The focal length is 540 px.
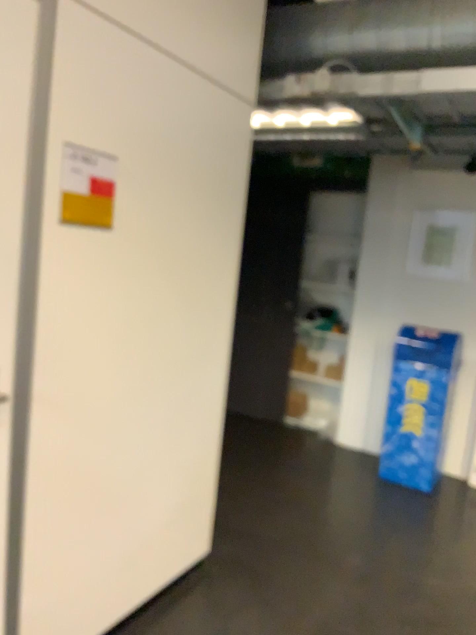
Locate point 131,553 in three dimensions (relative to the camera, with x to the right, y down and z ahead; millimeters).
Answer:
(-404, 891, 2043)

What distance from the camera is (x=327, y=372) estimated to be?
4.78m

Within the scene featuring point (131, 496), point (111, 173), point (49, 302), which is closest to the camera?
point (49, 302)

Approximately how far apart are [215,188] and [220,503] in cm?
184

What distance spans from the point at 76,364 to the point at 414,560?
2.09 m

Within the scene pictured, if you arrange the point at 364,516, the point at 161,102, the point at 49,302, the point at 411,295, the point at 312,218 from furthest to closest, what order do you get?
the point at 312,218 > the point at 411,295 > the point at 364,516 > the point at 161,102 > the point at 49,302

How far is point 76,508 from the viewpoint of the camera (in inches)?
68.6

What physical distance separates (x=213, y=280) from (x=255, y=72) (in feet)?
2.99

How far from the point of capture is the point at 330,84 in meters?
2.22

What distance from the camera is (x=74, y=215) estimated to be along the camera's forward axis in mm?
1549

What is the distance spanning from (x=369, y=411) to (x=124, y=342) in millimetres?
2874

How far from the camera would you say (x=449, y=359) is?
3.56m

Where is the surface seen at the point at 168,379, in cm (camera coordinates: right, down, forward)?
(-27, 25, 209)

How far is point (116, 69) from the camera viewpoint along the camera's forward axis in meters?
1.61

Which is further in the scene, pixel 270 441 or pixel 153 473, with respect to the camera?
pixel 270 441

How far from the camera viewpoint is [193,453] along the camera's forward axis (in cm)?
233

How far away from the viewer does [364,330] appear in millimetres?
4266

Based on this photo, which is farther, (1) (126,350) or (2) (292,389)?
(2) (292,389)

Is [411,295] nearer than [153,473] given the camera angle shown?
No

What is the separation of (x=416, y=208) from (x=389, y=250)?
14.3 inches

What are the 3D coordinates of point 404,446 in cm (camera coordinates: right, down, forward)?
(112, 89, 370)

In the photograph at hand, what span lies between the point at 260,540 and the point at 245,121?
204 cm

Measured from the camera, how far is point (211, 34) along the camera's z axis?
1995mm
